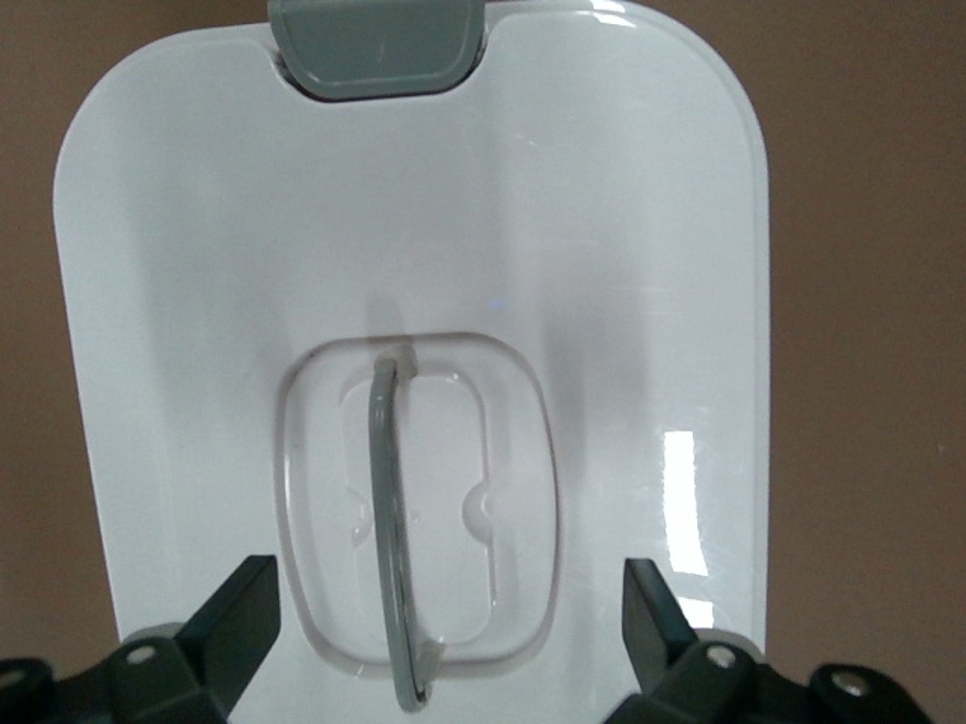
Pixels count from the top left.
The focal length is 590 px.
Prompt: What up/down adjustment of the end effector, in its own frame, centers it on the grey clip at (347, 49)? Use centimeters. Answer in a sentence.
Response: The gripper's vertical error to the grey clip at (347, 49), expressed in its own frame, is 15.6 cm up.

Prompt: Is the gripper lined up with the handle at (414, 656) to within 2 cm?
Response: no

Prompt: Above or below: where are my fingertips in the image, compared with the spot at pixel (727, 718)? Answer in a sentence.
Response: The fingertips appear above the spot at pixel (727, 718) in the image.

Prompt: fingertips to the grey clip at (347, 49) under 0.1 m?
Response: no

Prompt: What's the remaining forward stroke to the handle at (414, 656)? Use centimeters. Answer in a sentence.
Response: The approach-axis offset between the TCP and the handle at (414, 656) is 4.6 cm.

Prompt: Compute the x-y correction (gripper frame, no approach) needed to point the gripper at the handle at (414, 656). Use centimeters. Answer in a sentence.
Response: The in-plane displacement from the gripper axis to the handle at (414, 656) amounts to 1.7 cm left and 4.8 cm down.

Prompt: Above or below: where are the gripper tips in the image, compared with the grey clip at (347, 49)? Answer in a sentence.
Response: In the image, the gripper tips are below the grey clip at (347, 49).

